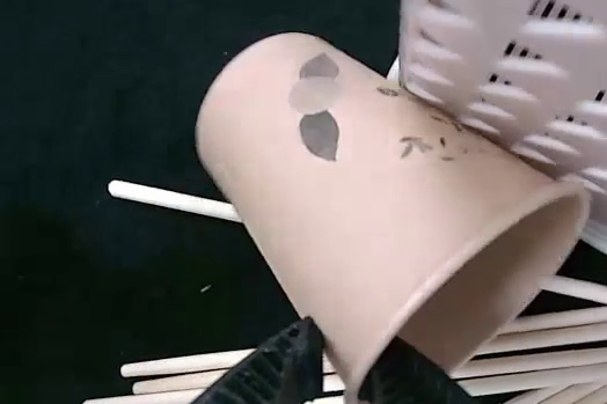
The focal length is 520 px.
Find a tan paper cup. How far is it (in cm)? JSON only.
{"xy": [392, 181], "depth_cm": 12.1}
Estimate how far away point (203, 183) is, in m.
0.184
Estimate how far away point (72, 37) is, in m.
0.183
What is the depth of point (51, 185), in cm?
18.7
